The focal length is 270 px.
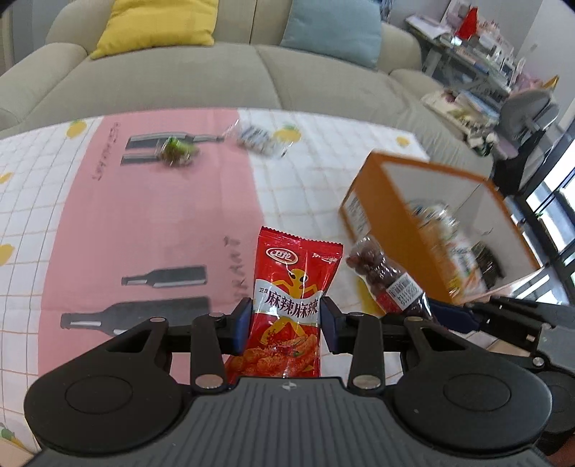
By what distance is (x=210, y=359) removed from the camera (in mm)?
70

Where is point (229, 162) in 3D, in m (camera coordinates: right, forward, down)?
(-0.094, 0.407, -0.123)

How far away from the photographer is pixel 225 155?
1.358ft

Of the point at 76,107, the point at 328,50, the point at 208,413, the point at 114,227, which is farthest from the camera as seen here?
the point at 328,50

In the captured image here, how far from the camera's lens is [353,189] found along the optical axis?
0.359 metres

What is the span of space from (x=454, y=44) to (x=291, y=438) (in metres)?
1.718

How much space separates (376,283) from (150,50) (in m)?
0.944

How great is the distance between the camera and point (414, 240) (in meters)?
0.253

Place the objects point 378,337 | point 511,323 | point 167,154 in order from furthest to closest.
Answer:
point 167,154, point 511,323, point 378,337

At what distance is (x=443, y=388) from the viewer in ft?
0.167

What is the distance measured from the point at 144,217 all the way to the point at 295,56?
863 millimetres

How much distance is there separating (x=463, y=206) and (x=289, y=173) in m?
0.363

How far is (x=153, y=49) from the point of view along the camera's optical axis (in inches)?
24.87

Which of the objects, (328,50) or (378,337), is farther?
(328,50)

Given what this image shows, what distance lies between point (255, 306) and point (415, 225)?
0.191m

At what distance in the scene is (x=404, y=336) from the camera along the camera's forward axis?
0.283ft

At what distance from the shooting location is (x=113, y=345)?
0.230 feet

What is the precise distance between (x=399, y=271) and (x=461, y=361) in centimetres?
11.2

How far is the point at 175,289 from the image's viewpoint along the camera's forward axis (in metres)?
0.268

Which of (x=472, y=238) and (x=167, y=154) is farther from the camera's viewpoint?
(x=472, y=238)

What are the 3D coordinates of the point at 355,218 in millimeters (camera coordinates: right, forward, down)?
(91, 357, -29)

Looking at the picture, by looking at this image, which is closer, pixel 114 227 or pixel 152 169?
pixel 114 227

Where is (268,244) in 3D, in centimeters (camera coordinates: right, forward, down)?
(-1.2, 16.7, 0.3)
